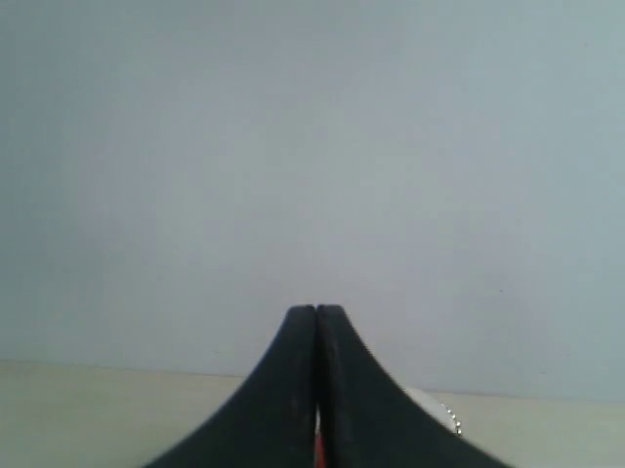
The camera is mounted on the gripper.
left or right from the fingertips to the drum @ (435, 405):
right
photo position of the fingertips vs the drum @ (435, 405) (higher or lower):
higher
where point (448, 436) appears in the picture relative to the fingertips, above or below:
below
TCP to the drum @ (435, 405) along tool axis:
27 centimeters
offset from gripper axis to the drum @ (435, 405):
12 centimeters right, 27 centimeters down
